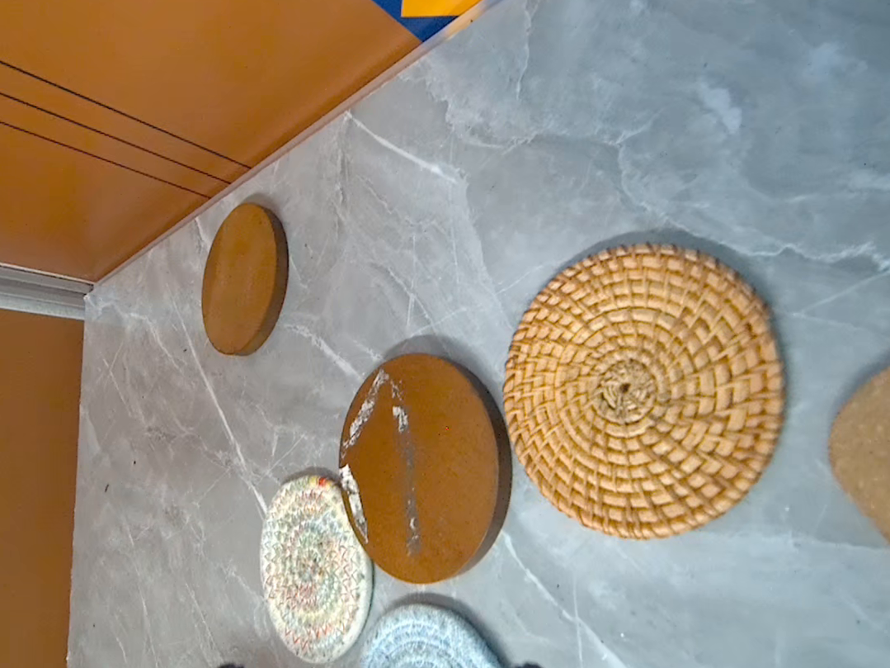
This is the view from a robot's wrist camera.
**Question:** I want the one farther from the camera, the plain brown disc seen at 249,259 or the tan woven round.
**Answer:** The plain brown disc.

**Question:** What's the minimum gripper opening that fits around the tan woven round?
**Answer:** Approx. 10.4 centimetres.

